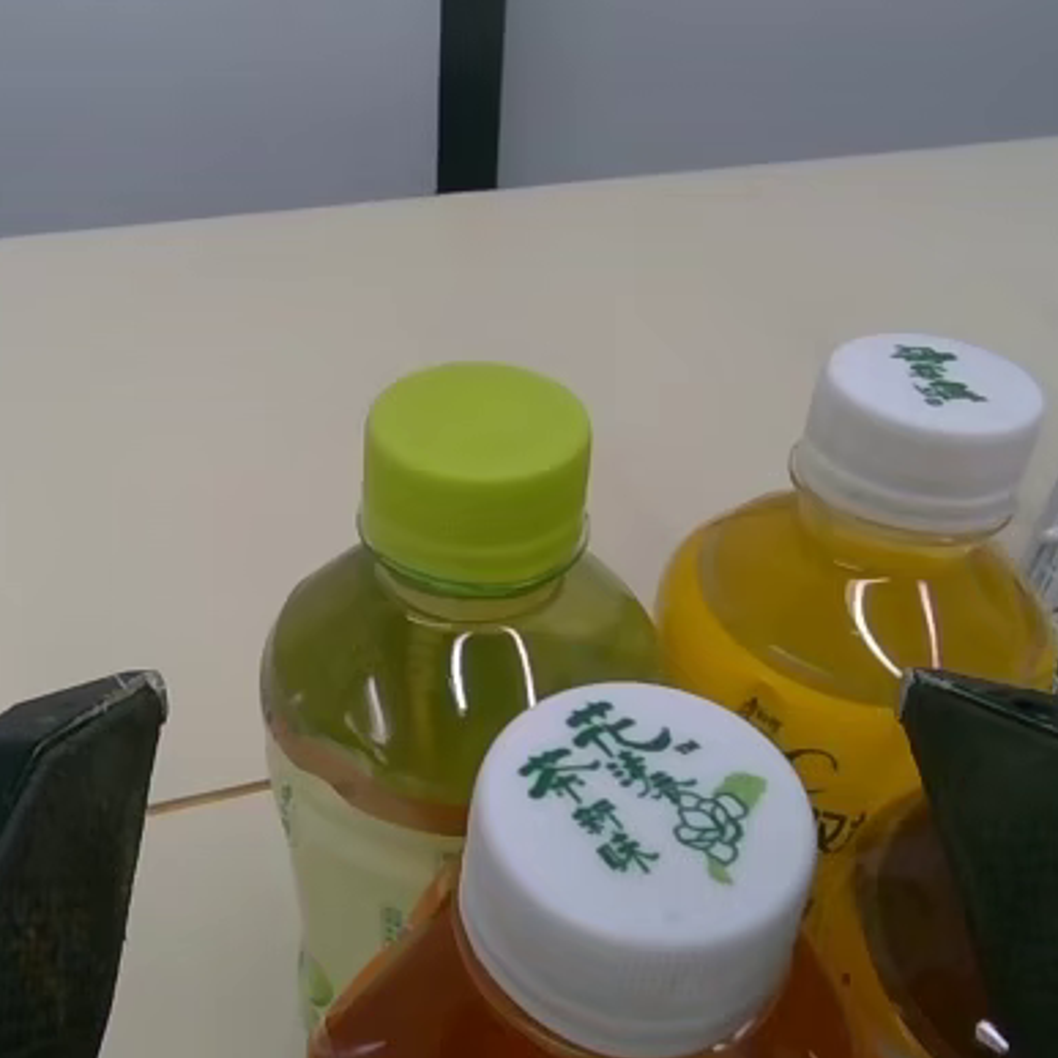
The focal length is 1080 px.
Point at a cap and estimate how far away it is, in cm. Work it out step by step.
Position in the image: (643, 832)
Endpoints: (589, 1048), (678, 693)
Size in the image = √((678 − 589)² + (1048 − 693)²) = 366 px
Physical size ≈ 3.0 cm
Distance from the camera = focal length × physical size / size in the image = 1080 × 3.0 / 366 = 8.9 cm
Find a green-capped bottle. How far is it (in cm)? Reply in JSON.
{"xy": [474, 608], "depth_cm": 13.7}
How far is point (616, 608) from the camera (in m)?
0.152
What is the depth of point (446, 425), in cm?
13.2
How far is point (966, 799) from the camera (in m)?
0.091
